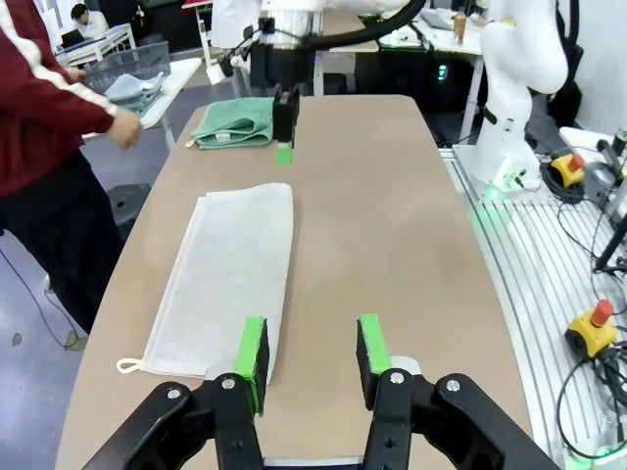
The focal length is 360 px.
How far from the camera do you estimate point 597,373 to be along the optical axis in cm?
47.6

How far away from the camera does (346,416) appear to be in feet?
1.211

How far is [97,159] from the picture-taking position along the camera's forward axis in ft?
8.091

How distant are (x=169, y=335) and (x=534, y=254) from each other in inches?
28.92

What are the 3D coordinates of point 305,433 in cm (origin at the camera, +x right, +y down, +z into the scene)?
(-0.8, 21.4, 35.8)

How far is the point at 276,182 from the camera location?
662mm

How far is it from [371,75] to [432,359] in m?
2.030

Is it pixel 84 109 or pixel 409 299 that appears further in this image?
pixel 84 109

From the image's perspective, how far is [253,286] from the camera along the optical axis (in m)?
0.500

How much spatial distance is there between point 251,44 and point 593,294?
2.662 ft

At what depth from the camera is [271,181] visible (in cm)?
66.3

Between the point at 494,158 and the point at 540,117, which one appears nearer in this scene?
the point at 494,158

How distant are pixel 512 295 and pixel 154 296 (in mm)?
645

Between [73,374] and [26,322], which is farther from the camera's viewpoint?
[26,322]

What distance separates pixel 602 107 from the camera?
217.5 centimetres

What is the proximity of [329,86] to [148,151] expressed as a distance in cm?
142.3

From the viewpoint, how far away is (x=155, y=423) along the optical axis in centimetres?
8.3

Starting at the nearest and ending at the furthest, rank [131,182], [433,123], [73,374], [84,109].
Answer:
[84,109] → [73,374] → [131,182] → [433,123]

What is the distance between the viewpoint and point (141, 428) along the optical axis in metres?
0.080

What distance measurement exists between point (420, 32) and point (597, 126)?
196.0 cm

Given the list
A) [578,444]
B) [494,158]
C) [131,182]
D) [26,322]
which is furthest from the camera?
[131,182]

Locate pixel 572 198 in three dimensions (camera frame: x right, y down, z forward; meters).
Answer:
(0.709, -0.117, 0.785)

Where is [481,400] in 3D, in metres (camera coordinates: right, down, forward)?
(0.050, 0.047, 0.090)
